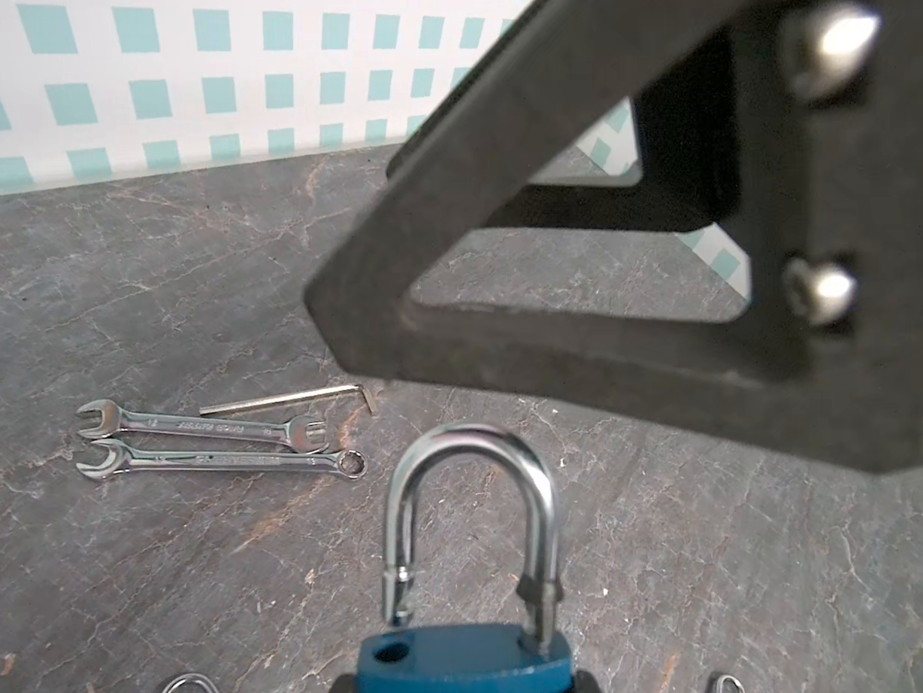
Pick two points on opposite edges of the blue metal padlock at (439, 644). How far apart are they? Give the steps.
Actual span ≈ 3.6 cm
Endpoints: (362, 644), (567, 644)
Span in the image = 567 - 362 = 205 px
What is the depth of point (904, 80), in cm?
4.0
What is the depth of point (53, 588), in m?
0.262
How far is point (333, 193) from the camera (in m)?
0.503
